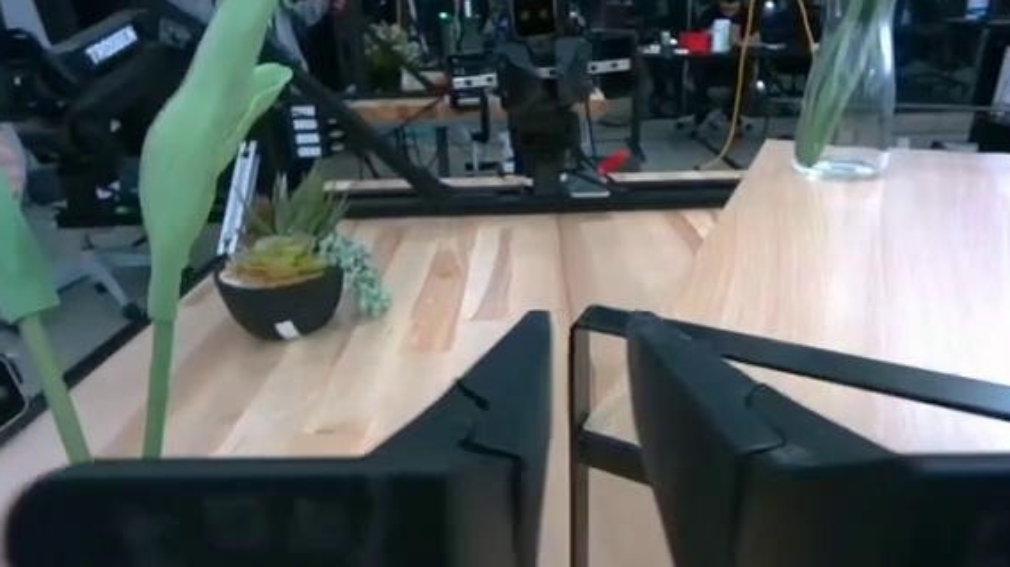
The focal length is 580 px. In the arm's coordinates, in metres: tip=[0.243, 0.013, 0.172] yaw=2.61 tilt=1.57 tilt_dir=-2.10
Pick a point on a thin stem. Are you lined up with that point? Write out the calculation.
Thin stem: pixel (61, 407)
Where the gripper would land if lowered vertically: (607, 539)
Offset right in the picture: about -0.140 m
Offset up in the picture: about 0.029 m
Picture right, in the arm's axes = (cos(yaw), sin(yaw)) = (cos(2.61), sin(2.61)) = (-0.862, 0.507)
Picture up, in the arm's axes = (-sin(yaw), cos(yaw)) = (-0.507, -0.862)
Move = offset right * picture right + offset up * picture up = -0.140 * (-0.862, 0.507) + 0.029 * (-0.507, -0.862) = (0.106, -0.096) m
Goal = tip + move = (0.243, 0.013) + (0.106, -0.096) = (0.349, -0.083) m
Distance to move = sqrt(0.106^2 + (-0.096)^2) = 0.143 m
Lined up (within 0.02 m)? 0.143 >= 0.02, so no
